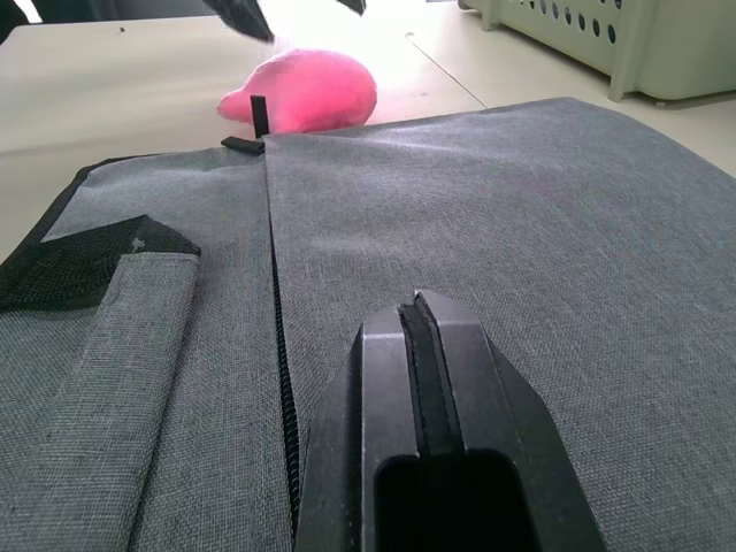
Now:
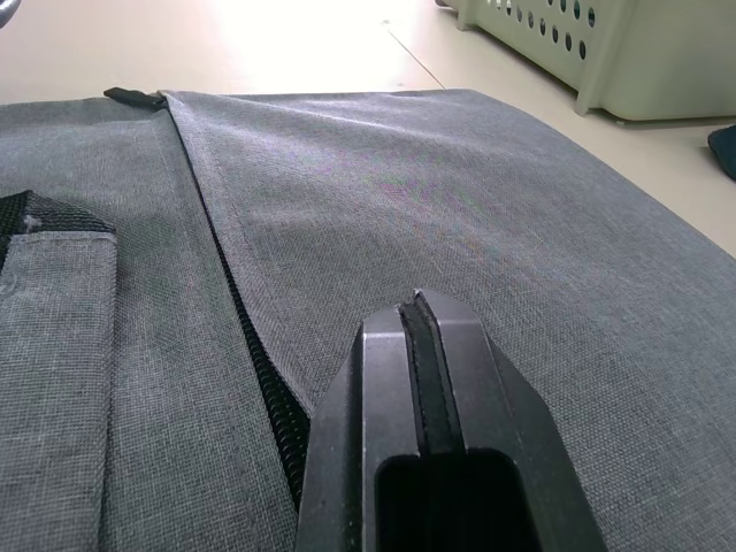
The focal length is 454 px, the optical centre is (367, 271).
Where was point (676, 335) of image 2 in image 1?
out of view
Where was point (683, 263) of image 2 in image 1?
out of view
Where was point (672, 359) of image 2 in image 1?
out of view
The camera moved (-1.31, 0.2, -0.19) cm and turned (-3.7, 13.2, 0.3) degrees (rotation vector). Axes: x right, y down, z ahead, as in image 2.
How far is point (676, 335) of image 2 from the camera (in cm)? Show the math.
In image 1: out of view, so can't triangulate
Depth ≈ 11.1 cm
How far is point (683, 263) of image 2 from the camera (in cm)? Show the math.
In image 1: out of view, so can't triangulate
Depth ≈ 13.8 cm
